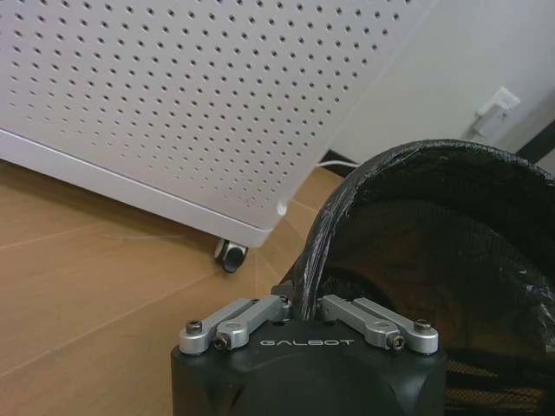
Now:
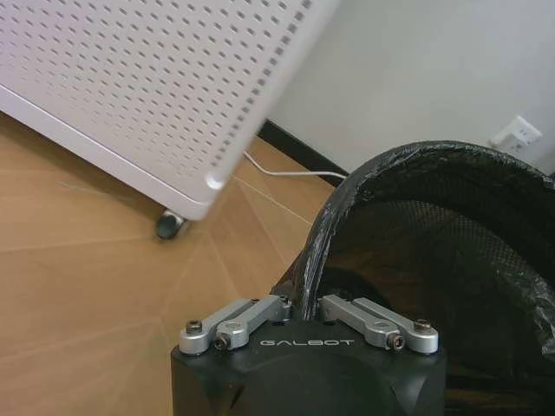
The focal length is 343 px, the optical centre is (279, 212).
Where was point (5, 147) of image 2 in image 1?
[30, 206]
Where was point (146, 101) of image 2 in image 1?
[217, 139]
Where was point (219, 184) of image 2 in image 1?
[284, 209]
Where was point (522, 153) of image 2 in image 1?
[507, 121]
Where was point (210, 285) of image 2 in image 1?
hidden
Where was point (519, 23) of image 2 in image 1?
[506, 0]
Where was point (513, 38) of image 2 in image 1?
[500, 14]
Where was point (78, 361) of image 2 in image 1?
out of view
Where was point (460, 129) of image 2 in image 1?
[451, 104]
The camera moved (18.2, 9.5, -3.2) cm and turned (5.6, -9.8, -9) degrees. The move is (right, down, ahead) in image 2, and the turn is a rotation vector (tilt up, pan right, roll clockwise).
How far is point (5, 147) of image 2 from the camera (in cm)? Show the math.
Match in image 1: (30, 206)
Lens distortion: small
With the camera's turn undone = (30, 206) rotated by (-5.6, 9.8, 9) degrees = (112, 208)
Shift in x = 112 − 5 = 107 px
Pixels from centre = 112 − 279 = -167 px
Depth = (focal length × move right − pixels from centre × move ahead) / shift = (343 × 18.2 − (-167) × (-3.2)) / 107 = (6242.6 − 534.4) / 107 = 5708.2 / 107 = 53.3 cm
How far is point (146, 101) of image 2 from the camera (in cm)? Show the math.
Match in image 1: (217, 139)
Lens distortion: small
With the camera's turn undone = (217, 139) rotated by (-5.6, 9.8, 9) degrees = (286, 170)
Shift in x = 286 − 146 = 140 px
Pixels from centre = 286 − 279 = 7 px
Depth = (focal length × move right − pixels from centre × move ahead) / shift = (343 × 18.2 − 7 × (-3.2)) / 140 = (6242.6 − (-22.4)) / 140 = 6265 / 140 = 44.8 cm
